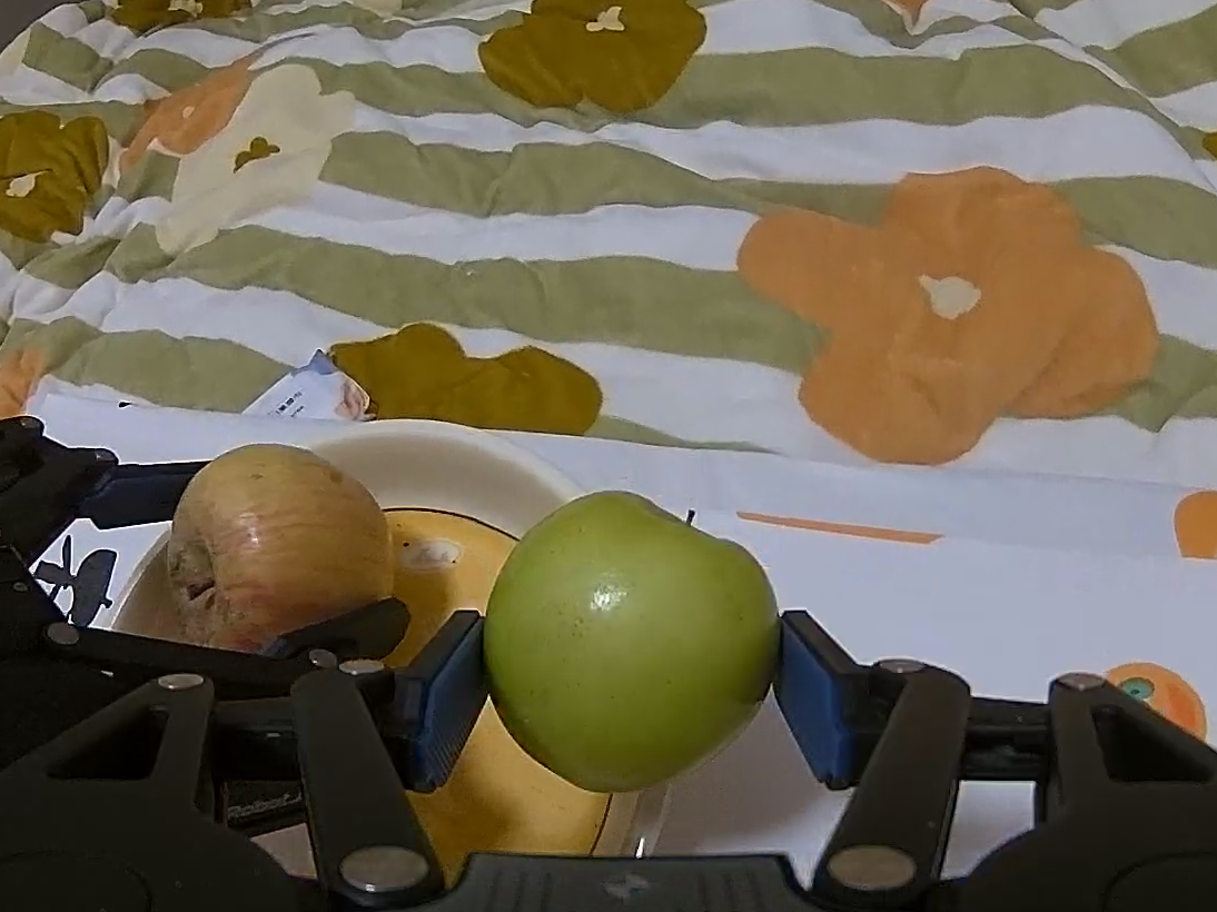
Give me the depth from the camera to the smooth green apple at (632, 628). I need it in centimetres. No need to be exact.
around 12 cm

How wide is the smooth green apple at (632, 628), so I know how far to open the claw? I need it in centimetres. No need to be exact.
around 5 cm

